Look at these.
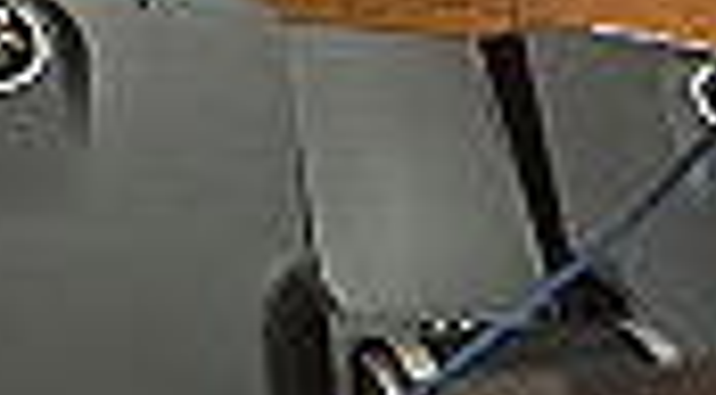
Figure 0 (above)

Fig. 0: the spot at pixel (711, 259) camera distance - 23.0 inches
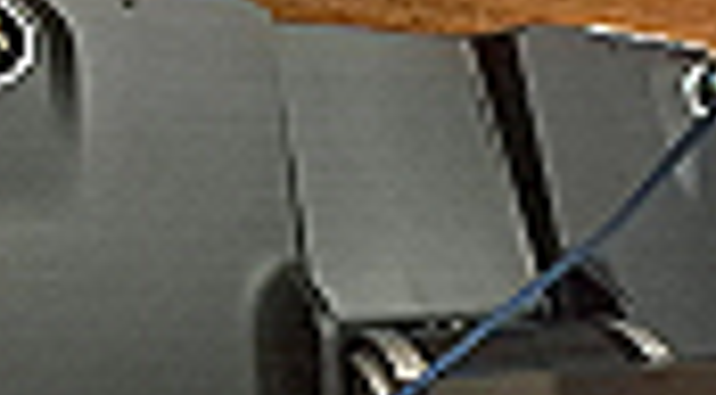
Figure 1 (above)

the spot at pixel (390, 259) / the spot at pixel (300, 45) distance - 6.7 inches
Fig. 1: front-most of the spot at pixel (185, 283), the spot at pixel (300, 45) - the spot at pixel (185, 283)
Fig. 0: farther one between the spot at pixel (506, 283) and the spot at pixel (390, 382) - the spot at pixel (506, 283)
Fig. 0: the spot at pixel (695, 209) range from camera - 23.3 inches
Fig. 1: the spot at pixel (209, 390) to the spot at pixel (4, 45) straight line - 8.7 inches
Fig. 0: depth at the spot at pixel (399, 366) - 14.3 inches
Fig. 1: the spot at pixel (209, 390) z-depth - 15.7 inches
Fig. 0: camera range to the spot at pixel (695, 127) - 24.1 inches
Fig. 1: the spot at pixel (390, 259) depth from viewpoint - 19.9 inches
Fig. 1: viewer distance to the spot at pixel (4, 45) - 16.7 inches
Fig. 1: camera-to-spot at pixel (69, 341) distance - 15.4 inches
